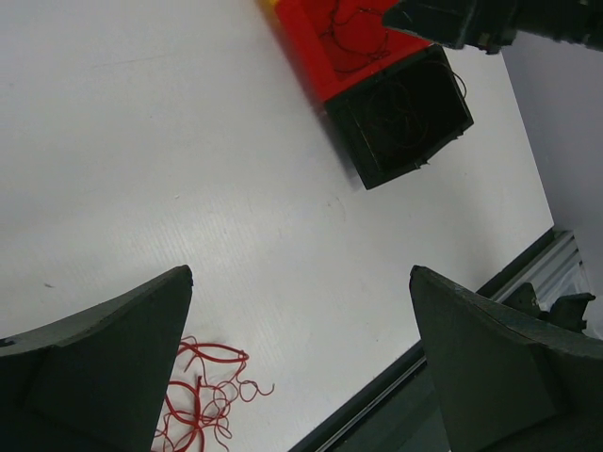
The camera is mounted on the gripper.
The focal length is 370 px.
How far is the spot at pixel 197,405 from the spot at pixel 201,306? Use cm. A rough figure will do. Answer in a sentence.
The direct distance between the spot at pixel 197,405 and the spot at pixel 201,306 works out to 10 centimetres.
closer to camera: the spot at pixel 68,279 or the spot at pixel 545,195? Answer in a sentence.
When the spot at pixel 68,279 and the spot at pixel 545,195 are compared by distance to the camera, the closer is the spot at pixel 68,279.
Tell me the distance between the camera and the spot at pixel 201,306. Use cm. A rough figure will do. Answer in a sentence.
As far as I can tell, the spot at pixel 201,306 is 37 centimetres from the camera.
